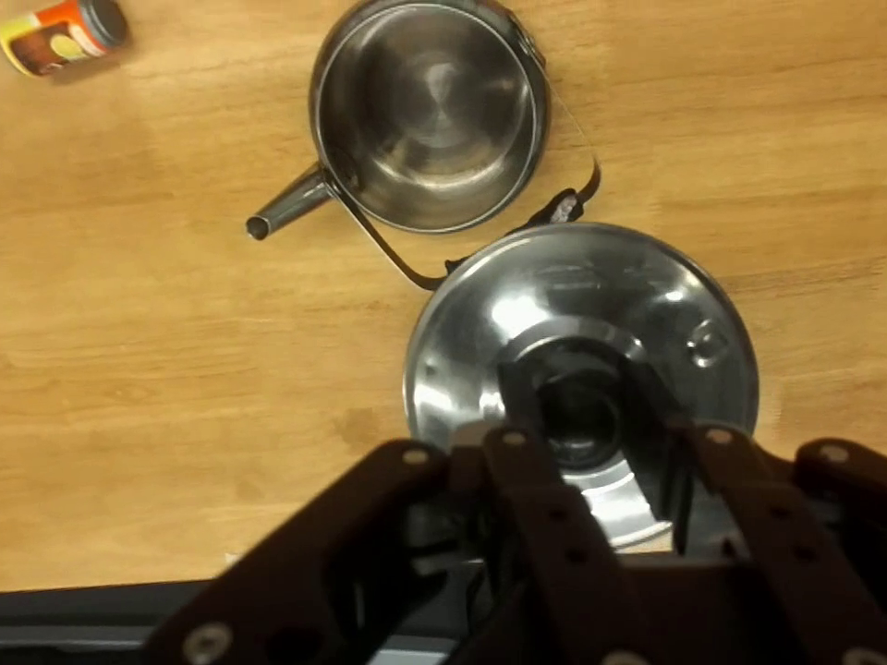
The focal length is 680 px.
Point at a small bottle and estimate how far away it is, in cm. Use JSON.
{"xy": [60, 38], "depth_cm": 33.6}
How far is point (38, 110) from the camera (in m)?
0.381
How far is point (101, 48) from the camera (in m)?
0.342
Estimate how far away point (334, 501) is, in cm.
10.5
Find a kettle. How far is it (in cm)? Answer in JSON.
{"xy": [431, 112], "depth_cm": 36.7}
